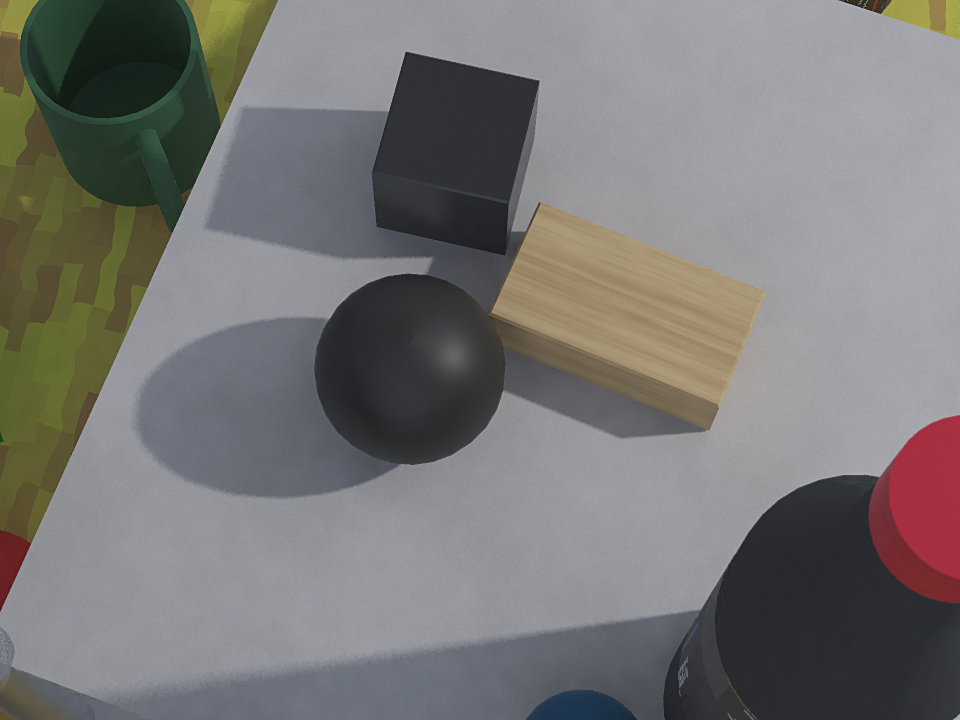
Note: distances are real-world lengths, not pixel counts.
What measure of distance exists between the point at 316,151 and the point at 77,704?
0.204 meters

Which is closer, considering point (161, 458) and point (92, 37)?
point (161, 458)

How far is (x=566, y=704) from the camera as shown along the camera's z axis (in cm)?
51.9

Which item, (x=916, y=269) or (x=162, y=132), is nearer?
(x=916, y=269)

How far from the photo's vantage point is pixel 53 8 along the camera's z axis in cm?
83.9

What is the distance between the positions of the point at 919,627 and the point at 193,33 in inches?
21.27

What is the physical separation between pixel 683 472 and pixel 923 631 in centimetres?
20.8

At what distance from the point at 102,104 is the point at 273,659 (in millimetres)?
425

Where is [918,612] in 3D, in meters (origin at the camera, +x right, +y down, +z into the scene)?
(0.081, 0.047, 0.356)

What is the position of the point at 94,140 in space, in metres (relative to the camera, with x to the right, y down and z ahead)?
(-0.166, -0.094, 0.827)

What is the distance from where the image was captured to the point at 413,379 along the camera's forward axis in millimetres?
526

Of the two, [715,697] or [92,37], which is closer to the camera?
[715,697]

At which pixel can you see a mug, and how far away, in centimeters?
(121,80), 91.0 centimeters

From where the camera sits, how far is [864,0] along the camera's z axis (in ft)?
2.844

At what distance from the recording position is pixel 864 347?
58.7cm

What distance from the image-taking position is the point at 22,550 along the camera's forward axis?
0.792 m

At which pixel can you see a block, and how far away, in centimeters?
(624, 315), 56.4 centimeters

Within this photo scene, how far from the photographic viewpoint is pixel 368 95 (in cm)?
61.2

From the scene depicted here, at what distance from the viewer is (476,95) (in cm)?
56.7
